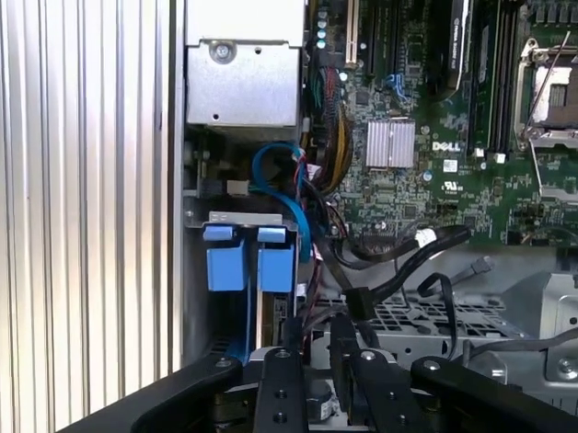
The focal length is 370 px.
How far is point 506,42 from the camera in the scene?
32.6 centimetres

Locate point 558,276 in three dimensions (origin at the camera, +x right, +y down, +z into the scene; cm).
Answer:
(20.3, 4.5, 27.1)

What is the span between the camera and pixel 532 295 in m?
0.286

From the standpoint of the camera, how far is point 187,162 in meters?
0.217

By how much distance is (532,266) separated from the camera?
362 millimetres

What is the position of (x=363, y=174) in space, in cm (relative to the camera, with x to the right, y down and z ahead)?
(7.1, -4.0, 34.8)

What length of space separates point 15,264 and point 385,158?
1.333 ft

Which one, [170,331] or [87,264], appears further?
[87,264]

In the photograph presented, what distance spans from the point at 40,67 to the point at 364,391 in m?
0.441

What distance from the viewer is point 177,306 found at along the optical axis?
0.697ft

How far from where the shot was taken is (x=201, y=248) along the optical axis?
25.9 centimetres

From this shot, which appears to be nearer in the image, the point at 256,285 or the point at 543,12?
the point at 256,285

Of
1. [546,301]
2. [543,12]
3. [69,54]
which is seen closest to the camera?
[546,301]

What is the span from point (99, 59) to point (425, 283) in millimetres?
392

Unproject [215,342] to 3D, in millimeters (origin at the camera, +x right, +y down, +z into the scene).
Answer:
(-61, 105, 302)

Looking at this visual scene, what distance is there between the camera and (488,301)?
368mm

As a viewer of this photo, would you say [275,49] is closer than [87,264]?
Yes

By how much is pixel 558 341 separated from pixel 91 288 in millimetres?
422

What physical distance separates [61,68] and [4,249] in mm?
204

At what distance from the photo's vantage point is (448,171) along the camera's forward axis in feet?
1.133

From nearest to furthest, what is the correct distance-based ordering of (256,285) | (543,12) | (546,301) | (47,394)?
(256,285), (546,301), (543,12), (47,394)

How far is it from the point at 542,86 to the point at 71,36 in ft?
1.514

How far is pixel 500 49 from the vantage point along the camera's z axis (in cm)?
32.5
